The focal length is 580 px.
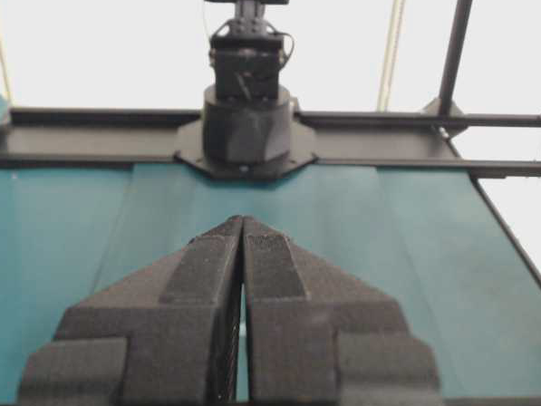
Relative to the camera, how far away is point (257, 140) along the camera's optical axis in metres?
0.702

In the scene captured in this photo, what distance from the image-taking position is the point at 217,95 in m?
0.682

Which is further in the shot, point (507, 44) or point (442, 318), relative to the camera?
point (507, 44)

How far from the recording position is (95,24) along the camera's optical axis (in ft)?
3.473

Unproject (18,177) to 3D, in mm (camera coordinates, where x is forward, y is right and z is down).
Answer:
(706, -312, -32)

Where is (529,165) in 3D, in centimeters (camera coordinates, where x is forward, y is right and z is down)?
(74.4, 33.2, -4.8)

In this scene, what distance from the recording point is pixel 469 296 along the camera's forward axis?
20.38 inches

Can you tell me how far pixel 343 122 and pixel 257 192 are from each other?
0.855 feet

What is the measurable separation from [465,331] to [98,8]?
0.870 m

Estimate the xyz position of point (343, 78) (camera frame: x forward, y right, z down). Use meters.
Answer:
(1.129, 0.143, -0.243)

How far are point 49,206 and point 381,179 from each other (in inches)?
15.63

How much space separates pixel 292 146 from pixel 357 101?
0.421 meters

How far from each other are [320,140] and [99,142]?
1.021 feet

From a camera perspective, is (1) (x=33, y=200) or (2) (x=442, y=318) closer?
(2) (x=442, y=318)

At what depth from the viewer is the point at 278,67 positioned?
0.648 meters

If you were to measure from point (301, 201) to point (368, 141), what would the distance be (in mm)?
211

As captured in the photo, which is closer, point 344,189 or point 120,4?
point 344,189

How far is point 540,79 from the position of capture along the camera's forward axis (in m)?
1.170

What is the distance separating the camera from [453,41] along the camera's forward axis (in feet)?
2.934

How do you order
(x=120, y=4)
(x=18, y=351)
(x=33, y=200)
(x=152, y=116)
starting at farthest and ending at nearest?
(x=120, y=4) → (x=152, y=116) → (x=33, y=200) → (x=18, y=351)

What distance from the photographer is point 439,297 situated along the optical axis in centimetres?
51.5

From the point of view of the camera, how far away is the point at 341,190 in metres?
0.686

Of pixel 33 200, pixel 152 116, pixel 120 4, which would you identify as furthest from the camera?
pixel 120 4
